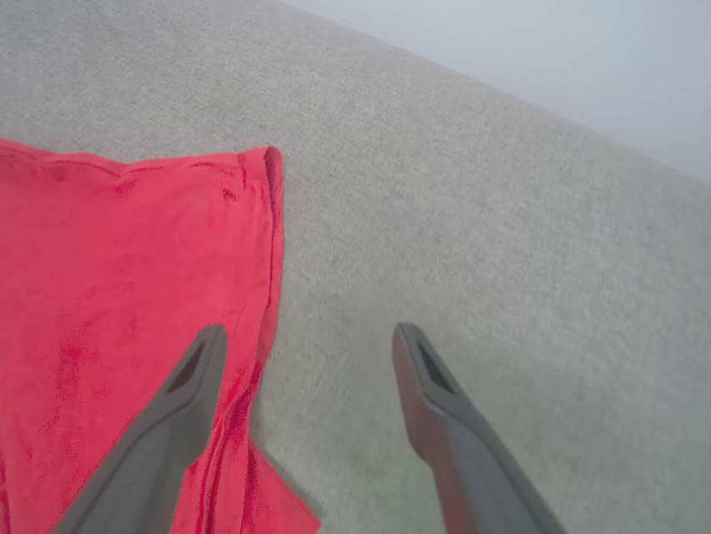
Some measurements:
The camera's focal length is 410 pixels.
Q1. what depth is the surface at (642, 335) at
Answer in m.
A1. 0.258

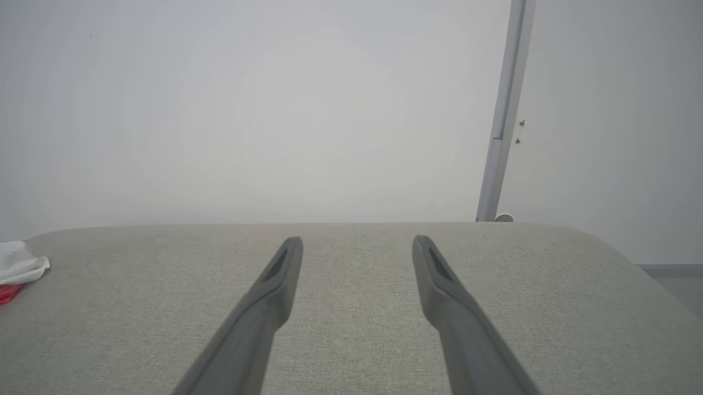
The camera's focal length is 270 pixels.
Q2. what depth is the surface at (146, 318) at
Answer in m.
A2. 0.296

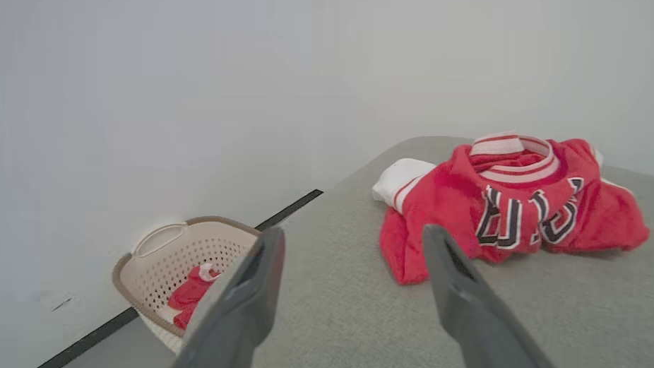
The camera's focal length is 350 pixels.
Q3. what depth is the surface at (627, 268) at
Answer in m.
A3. 0.262

